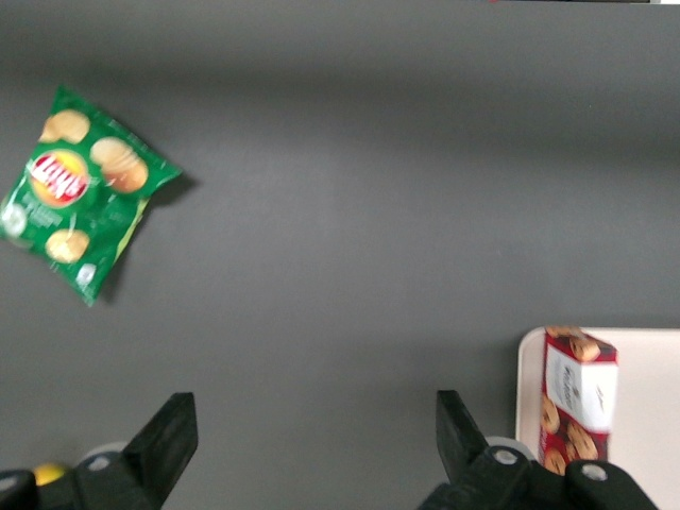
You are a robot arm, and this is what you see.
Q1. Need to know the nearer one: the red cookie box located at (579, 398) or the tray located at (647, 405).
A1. the red cookie box

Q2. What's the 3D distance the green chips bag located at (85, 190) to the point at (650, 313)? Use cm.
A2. 72.9 cm

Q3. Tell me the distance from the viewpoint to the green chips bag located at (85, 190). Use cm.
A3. 48.3 cm

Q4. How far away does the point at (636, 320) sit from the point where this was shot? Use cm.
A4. 54.1 cm

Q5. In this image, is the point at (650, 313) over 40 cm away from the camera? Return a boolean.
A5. true

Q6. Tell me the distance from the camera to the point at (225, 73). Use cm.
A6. 52.6 cm

